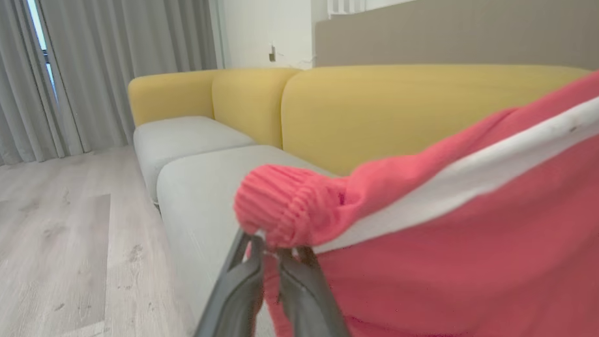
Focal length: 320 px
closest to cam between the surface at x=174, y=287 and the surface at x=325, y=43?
the surface at x=174, y=287

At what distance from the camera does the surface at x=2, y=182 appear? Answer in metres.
approximately 2.15 m

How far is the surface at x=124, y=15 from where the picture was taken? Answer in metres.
approximately 2.81 m

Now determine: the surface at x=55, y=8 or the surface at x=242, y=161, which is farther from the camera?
the surface at x=55, y=8

